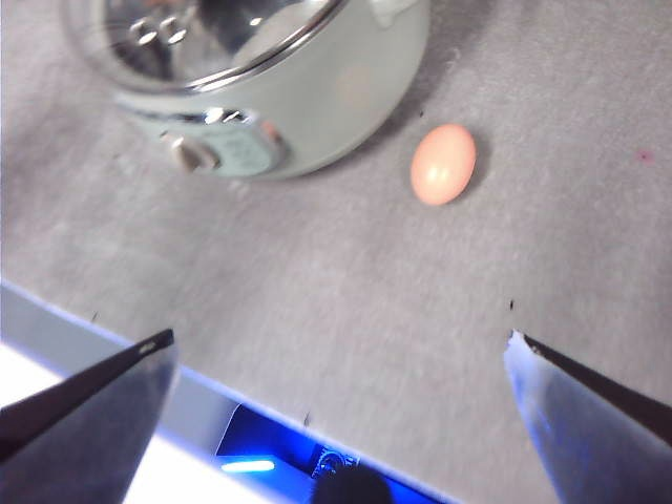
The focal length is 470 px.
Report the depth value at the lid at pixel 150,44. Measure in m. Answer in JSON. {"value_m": 0.281}
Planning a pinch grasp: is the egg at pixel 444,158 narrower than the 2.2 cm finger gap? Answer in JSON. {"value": false}
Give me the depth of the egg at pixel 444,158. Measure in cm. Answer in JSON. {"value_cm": 32.2}
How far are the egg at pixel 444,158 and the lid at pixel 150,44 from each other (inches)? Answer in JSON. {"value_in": 7.7}
